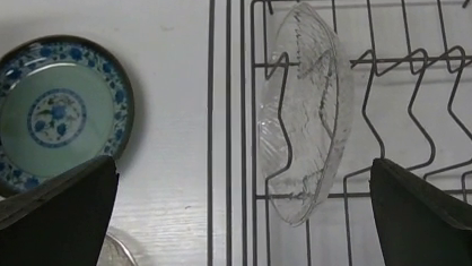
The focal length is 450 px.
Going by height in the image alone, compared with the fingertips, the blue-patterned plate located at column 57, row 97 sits higher.
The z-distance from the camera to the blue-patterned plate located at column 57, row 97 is 0.394 meters.
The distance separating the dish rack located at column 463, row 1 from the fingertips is 0.336 meters.
